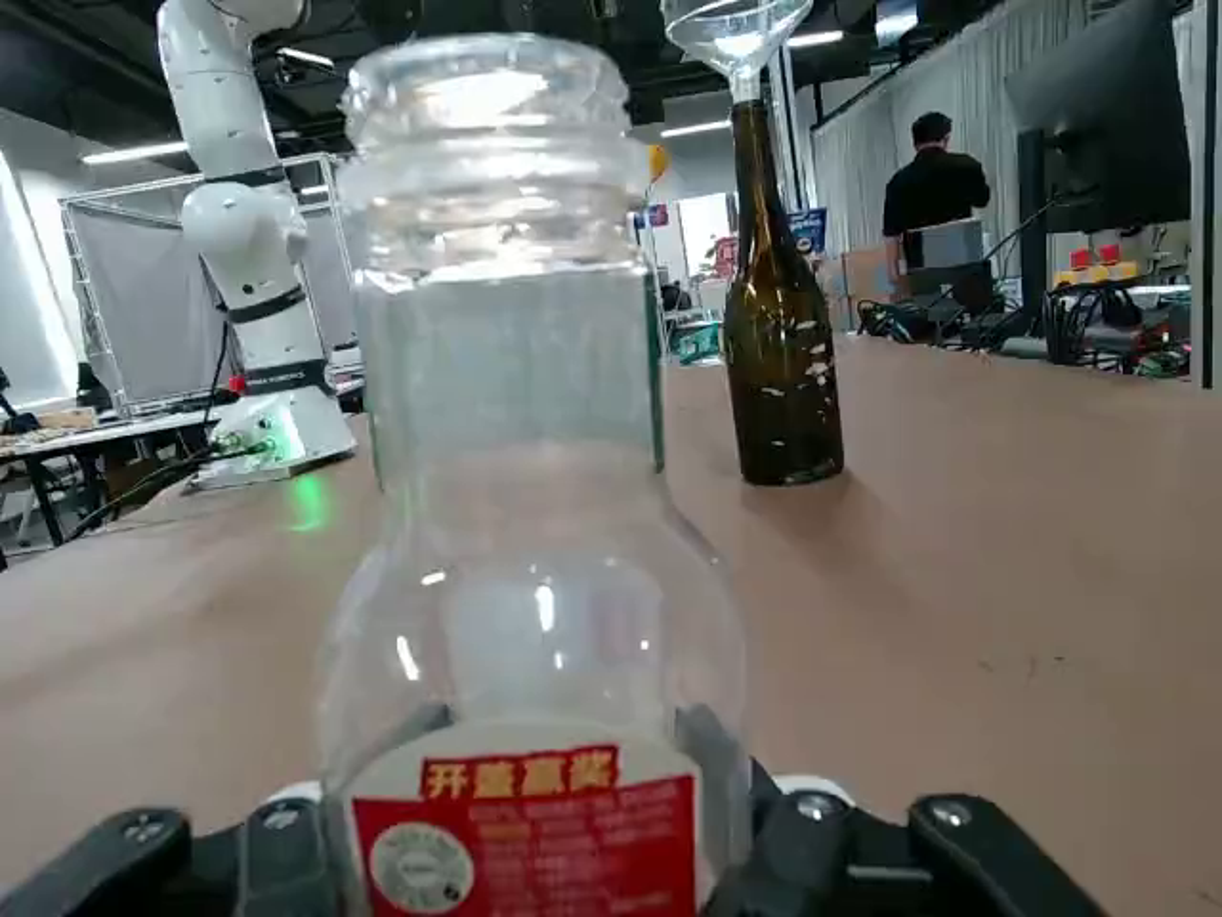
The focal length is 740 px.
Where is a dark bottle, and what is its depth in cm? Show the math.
Position in the image: (778, 329)
Opposite edges: (753, 100), (793, 484)
Apparent size = sqrt((793 - 753)^2 + (484 - 100)^2) = 386 px
Actual size: about 29.4 cm
Depth = focal length * actual size / apparent size = 740 * 29.4 / 386 = 56.4 cm
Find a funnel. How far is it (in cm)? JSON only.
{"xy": [732, 37], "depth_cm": 53.8}
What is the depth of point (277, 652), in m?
0.437
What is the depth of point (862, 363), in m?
1.154
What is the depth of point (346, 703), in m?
0.105
